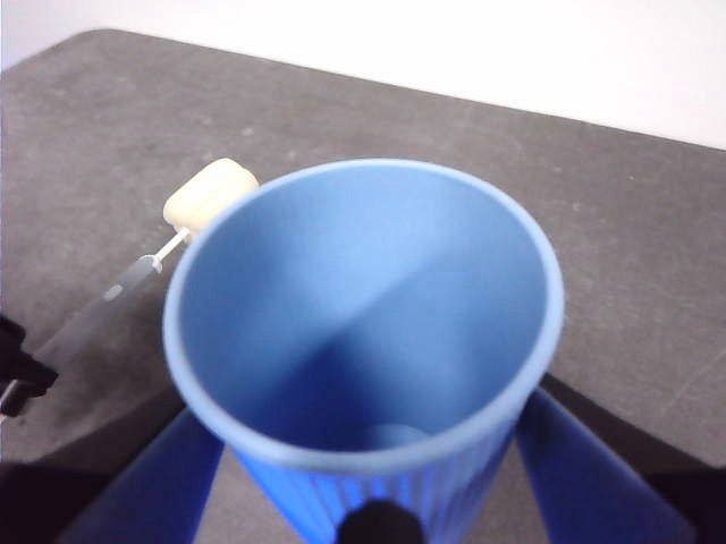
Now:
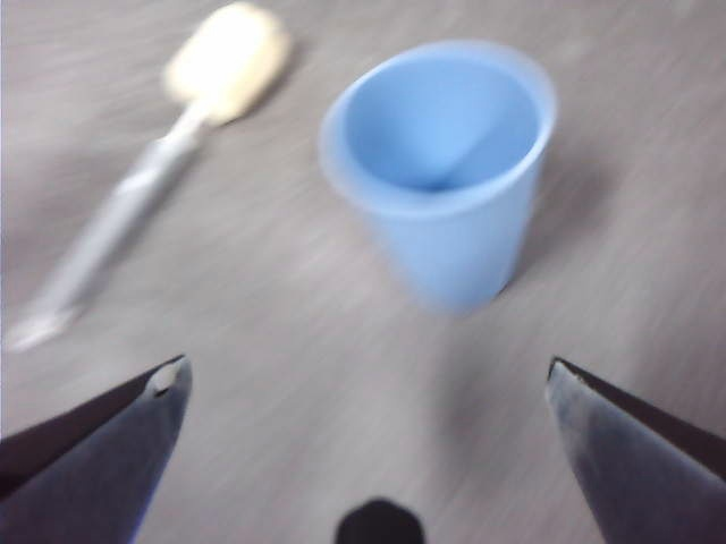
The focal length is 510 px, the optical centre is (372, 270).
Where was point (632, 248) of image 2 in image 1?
hidden
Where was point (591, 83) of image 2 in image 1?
hidden
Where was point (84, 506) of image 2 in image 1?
on the gripper
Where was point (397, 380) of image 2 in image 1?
hidden
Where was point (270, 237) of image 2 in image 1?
hidden
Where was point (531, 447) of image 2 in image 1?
out of view
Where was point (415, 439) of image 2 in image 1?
out of view
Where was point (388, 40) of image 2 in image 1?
hidden
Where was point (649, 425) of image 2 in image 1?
on the gripper
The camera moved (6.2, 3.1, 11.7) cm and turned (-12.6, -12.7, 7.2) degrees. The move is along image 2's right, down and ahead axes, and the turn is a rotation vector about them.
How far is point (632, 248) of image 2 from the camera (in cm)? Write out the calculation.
Match in image 1: hidden, so can't triangulate
Estimated depth: about 26.3 cm
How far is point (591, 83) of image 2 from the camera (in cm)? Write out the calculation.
Match in image 1: hidden, so can't triangulate
Estimated depth: about 32.6 cm
